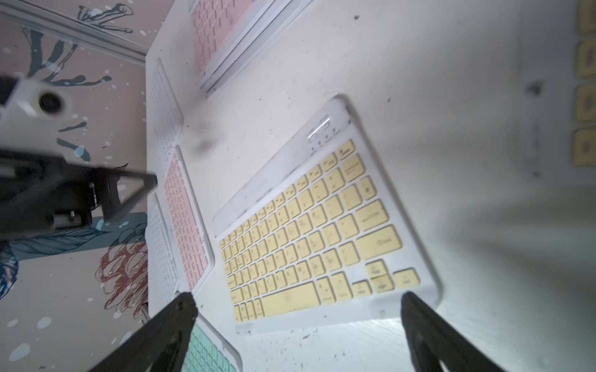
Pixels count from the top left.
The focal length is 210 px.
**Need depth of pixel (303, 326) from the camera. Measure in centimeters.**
Looks like 19.3 cm.

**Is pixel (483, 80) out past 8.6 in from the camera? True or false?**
False.

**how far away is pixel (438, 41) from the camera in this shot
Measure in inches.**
4.8 in, roughly.

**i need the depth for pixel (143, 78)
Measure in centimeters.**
It's roughly 66.4 cm from the lens.

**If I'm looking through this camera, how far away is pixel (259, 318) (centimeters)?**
23.8 cm, roughly.

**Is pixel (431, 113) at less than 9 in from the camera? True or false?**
True.

